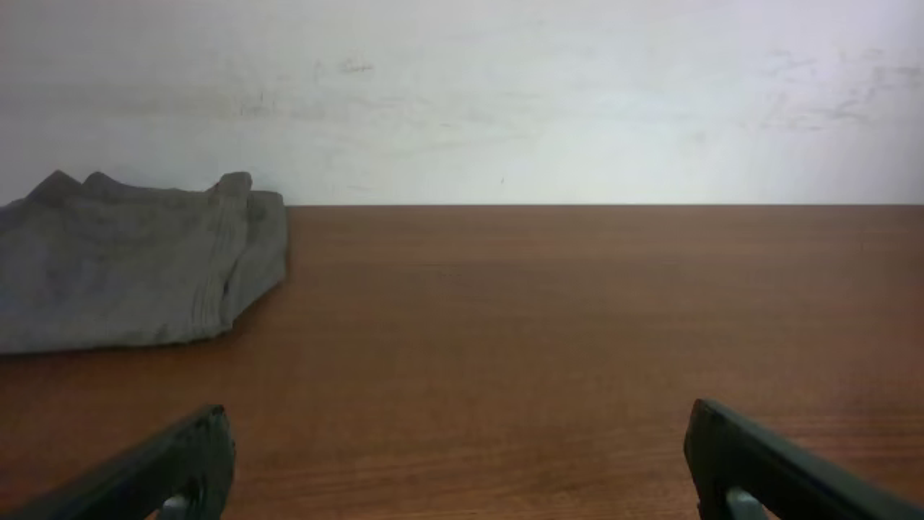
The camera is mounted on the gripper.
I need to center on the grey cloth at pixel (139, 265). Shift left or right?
left

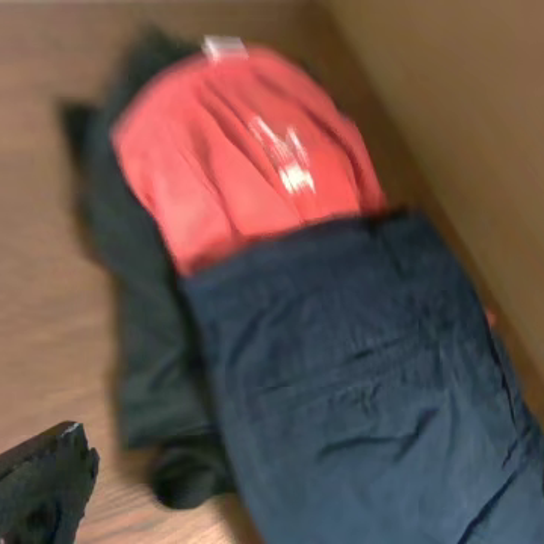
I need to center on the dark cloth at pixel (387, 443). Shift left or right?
right

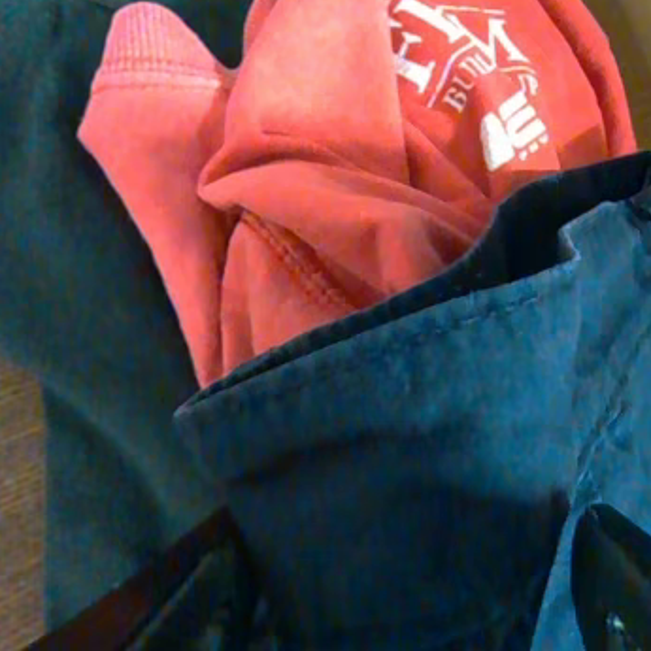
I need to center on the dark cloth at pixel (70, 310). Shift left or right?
left

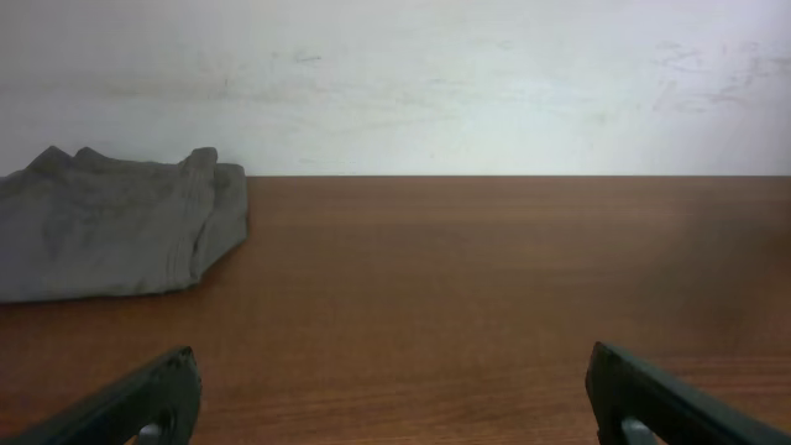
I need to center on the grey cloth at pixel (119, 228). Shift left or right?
left

